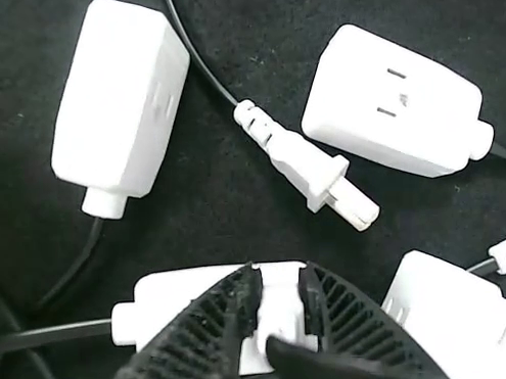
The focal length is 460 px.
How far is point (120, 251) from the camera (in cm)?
14.3
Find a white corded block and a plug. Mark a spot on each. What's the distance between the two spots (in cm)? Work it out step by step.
White corded block: pixel (504, 356), depth ≈ 12.8 cm
Plug: pixel (131, 59), depth ≈ 11.9 cm
Offset in the image plane ≈ 12.6 cm
Depth offset = 12.8 − 11.9 = 0.9 cm
Total distance = √(offset in the image plane² + depth offset²) = √(12.6² + 0.9²) = 12.6 cm
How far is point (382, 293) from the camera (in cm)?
14.8
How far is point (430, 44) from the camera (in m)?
0.153
